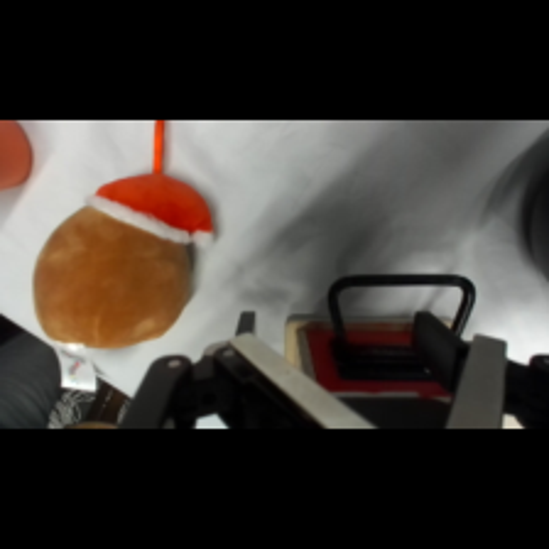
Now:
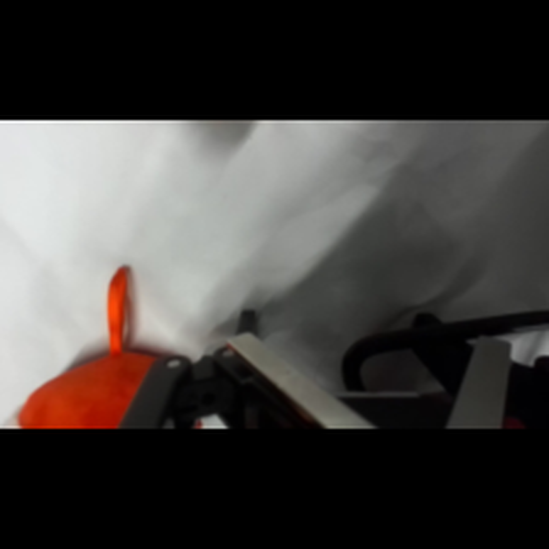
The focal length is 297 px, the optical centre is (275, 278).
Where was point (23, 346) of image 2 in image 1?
[83, 173]
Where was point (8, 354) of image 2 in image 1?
[71, 178]
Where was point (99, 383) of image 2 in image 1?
[150, 183]
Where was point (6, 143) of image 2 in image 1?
out of view
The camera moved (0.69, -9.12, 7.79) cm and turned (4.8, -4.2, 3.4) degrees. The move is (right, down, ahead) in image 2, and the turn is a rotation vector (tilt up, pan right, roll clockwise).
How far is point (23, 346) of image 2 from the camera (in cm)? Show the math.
Match in image 1: (83, 173)
Lens distortion: small
With the camera's turn undone = (83, 173) rotated by (-4.8, 4.2, -3.4) degrees = (112, 214)
Disparity in y = 214 - 346 = -132 px
Pixels from centre = 214 - 278 = -64 px
Depth = (focal length · move down - pixels from centre · move ahead) / disparity = (297 · (-9.12) - (-64) · 7.79) / (-132) = (-2708.64 - (-498.56)) / (-132) = -2210.08 / (-132) = 16.7 cm
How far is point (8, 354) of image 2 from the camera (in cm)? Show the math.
Match in image 1: (71, 178)
Lens distortion: small
With the camera's turn undone = (71, 178) rotated by (-4.8, 4.2, -3.4) degrees = (101, 220)
Disparity in y = 220 - 354 = -134 px
Pixels from centre = 220 - 278 = -58 px
Depth = (focal length · move down - pixels from centre · move ahead) / disparity = (297 · (-9.12) - (-58) · 7.79) / (-134) = (-2708.64 - (-451.82)) / (-134) = -2256.82 / (-134) = 16.8 cm
